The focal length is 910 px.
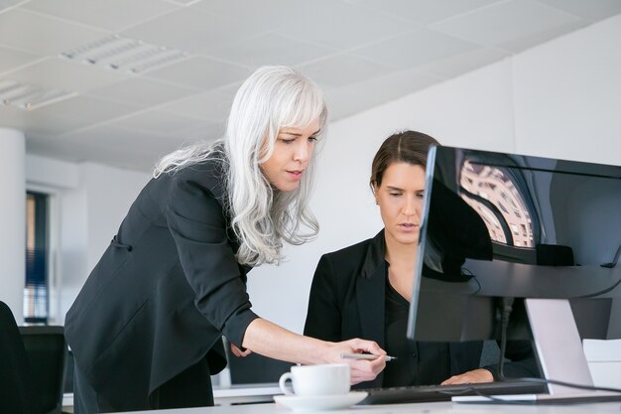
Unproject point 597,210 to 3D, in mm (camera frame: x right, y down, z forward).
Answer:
(501, 7, 1590)

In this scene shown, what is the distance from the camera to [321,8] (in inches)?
206

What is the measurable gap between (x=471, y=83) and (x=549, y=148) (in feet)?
2.92

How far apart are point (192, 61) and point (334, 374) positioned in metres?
5.01

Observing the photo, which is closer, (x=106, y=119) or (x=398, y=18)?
(x=398, y=18)

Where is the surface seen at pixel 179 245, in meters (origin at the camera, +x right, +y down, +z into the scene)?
(-0.24, 0.07, 1.66)

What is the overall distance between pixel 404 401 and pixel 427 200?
1.07 ft

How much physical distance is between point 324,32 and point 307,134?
3.99 metres

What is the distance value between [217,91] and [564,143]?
2.55m

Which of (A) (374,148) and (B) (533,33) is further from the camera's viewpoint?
(A) (374,148)

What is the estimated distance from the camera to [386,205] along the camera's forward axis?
7.25 ft

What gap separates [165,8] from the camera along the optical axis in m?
5.14

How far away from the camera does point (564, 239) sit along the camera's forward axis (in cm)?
156

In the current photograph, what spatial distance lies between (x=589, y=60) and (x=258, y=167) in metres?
4.54

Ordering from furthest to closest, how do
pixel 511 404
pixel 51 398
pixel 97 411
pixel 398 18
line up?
pixel 398 18
pixel 51 398
pixel 97 411
pixel 511 404

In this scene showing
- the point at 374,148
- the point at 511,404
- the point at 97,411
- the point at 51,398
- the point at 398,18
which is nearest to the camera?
the point at 511,404

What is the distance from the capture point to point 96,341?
6.00ft

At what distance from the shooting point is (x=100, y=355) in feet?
5.98

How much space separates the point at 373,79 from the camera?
6668 mm

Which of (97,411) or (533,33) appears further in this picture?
(533,33)

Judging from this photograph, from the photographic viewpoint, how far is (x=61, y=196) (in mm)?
9164

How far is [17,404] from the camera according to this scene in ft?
6.21

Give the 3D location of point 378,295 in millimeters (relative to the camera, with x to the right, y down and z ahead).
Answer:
(156, 203, 2092)
